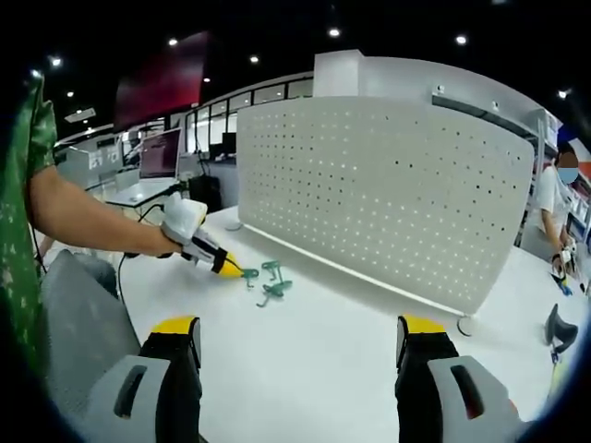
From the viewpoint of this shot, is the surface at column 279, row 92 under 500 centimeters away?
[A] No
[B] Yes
B

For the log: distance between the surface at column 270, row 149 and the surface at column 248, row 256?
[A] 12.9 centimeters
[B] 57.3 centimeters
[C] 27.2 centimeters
C

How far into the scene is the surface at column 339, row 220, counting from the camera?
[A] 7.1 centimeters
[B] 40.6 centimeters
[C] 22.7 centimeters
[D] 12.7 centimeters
B

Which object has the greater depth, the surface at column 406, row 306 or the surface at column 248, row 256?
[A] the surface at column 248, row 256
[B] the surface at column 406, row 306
A

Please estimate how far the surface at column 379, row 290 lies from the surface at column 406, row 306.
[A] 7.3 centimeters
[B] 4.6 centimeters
A

